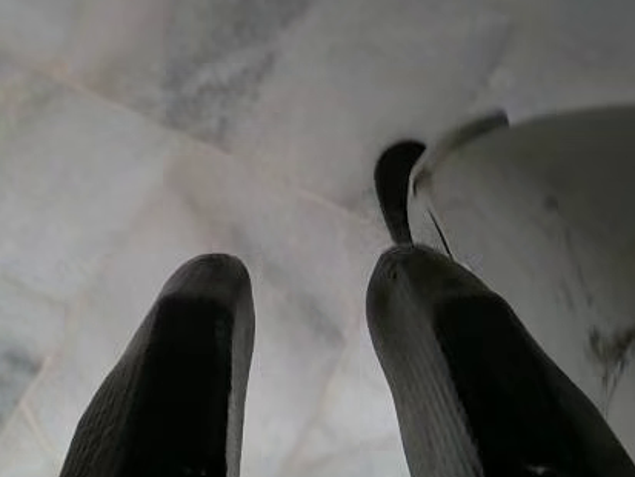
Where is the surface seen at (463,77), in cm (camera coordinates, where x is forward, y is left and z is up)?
(63.2, -14.5, 16.0)

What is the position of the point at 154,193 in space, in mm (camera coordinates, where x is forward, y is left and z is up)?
(659, 175, 49)

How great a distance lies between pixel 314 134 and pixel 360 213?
3.69 inches

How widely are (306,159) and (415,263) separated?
0.564 meters

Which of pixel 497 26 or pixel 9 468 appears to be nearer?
pixel 497 26

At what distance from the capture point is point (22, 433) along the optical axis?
69.7cm

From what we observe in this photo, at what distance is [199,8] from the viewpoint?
63.8cm

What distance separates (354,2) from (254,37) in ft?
0.351

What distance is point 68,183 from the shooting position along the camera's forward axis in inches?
26.17

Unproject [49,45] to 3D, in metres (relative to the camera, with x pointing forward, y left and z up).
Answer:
(0.651, 0.290, 0.210)

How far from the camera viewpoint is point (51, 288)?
2.223ft

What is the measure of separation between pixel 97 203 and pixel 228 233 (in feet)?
0.488

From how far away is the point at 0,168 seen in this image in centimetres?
66.9

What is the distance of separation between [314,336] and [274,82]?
0.269 metres

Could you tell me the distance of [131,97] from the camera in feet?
2.136

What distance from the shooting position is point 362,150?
0.643m

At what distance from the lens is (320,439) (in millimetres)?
676

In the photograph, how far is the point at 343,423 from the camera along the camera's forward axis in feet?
2.209

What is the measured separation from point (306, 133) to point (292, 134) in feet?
0.047
